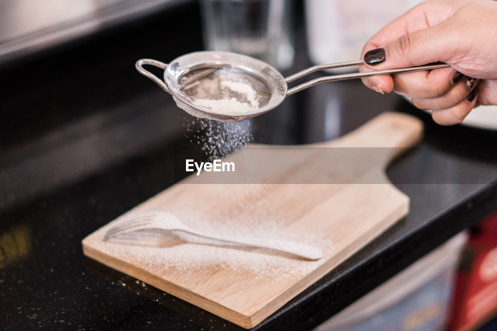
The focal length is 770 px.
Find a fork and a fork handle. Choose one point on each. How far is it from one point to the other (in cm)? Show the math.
Fork: at (180, 226), depth ≈ 53.9 cm
Fork handle: at (268, 244), depth ≈ 52.6 cm
Offset across the image ≈ 6.2 cm
Depth offset = 53.9 - 52.6 = 1.3 cm
Straight-line distance = sqrt(offset across the image^2 + depth offset^2) = sqrt(6.2^2 + 1.3^2) = 6.3 cm
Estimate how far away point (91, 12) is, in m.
0.688
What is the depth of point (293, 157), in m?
0.645
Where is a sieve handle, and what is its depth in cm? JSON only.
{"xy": [349, 75], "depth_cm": 50.3}
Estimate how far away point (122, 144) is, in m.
0.674
